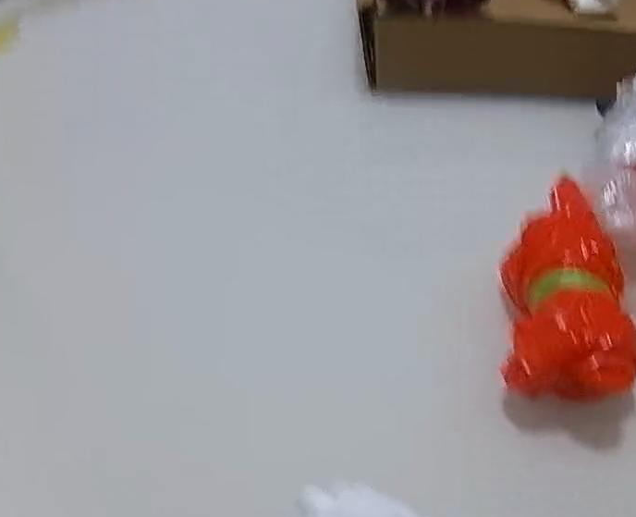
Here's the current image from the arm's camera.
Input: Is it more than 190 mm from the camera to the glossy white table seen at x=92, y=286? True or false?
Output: True
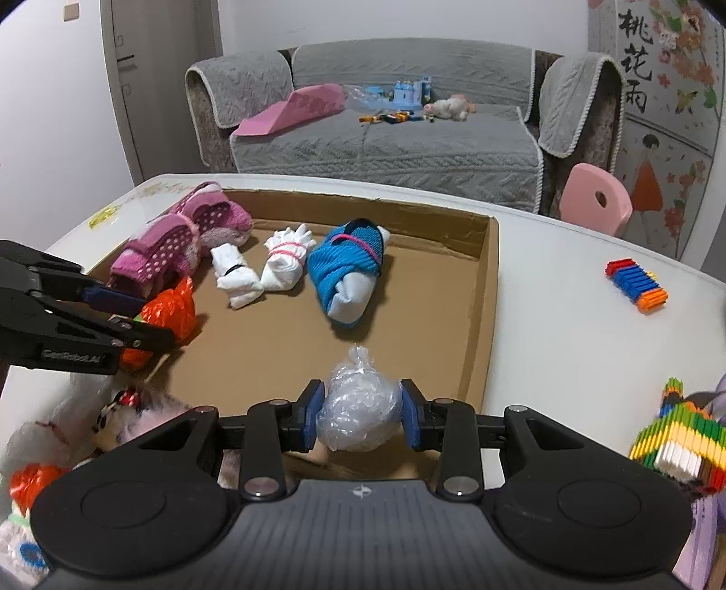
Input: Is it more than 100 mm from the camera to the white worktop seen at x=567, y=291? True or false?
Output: True
